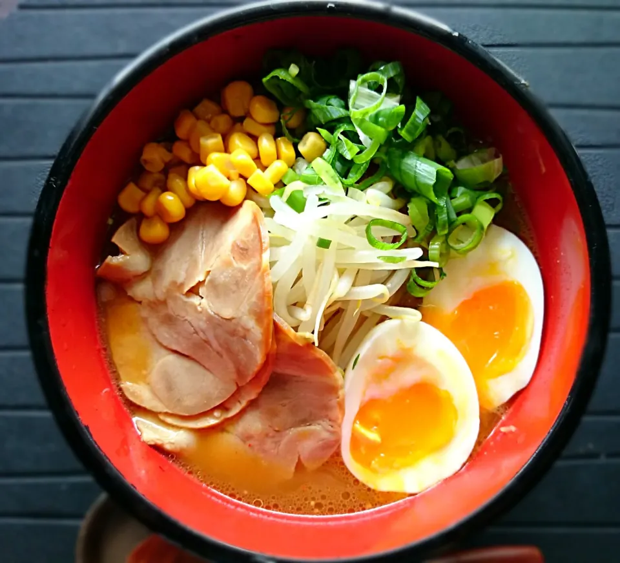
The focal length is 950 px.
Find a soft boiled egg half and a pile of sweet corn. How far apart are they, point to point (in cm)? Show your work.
Soft boiled egg half: at (492, 314), depth: about 30.7 cm
Pile of sweet corn: at (214, 158), depth: about 29.6 cm
Difference across the image: about 10.1 cm
Depth difference = 30.7 - 29.6 = 1.1 cm
Straight-line distance = sqrt(difference across the image^2 + depth difference^2) = sqrt(10.1^2 + 1.1^2) = 10.2 cm
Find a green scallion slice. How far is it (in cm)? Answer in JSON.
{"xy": [416, 121], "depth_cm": 29.3}
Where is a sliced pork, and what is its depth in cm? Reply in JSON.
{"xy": [203, 313], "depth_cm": 29.9}
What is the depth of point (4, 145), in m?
0.337
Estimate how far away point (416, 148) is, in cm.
30.0
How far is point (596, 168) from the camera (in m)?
0.338
